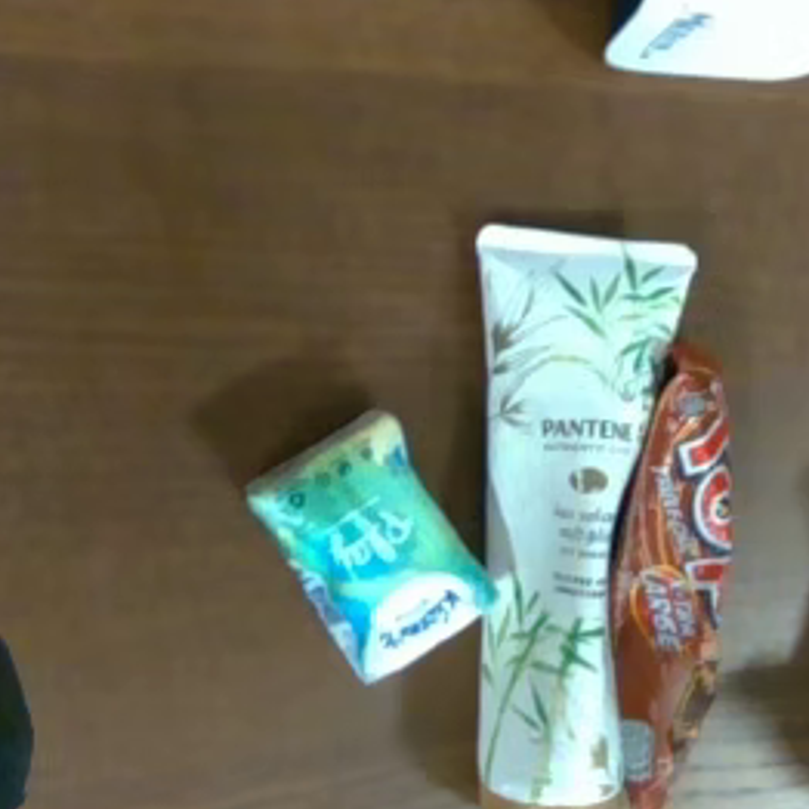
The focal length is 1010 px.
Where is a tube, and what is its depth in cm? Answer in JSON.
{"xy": [582, 294], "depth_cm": 34.0}
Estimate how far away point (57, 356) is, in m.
0.31
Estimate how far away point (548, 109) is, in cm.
36.3
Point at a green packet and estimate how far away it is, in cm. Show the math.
Position in the image: (390, 575)
Edges: (314, 448), (433, 647)
Span in pixels = √((433 − 314)² + (647 − 448)²) = 232 px
Real span ≈ 7.4 cm
Distance from the camera = focal length × real span ÷ span in pixels = 1010 × 7.4 ÷ 232 = 32.2 cm
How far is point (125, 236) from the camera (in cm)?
32.0
